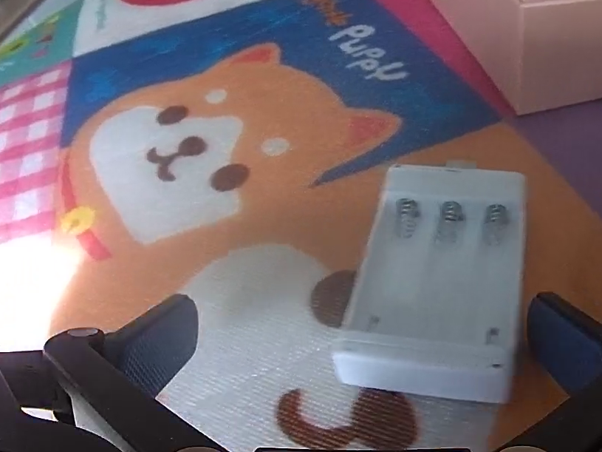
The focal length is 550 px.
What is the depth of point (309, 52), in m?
0.29
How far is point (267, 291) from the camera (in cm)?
17.8
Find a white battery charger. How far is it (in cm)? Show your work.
Position in the image: (440, 285)
Edges: (359, 267), (522, 292)
Apparent size = sqrt((522 - 359)**2 + (292 - 267)**2) = 165 px
Real size ~ 4.9 cm
Depth = focal length * real size / apparent size = 550 * 4.9 / 165 = 16.3 cm
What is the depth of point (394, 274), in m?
0.16
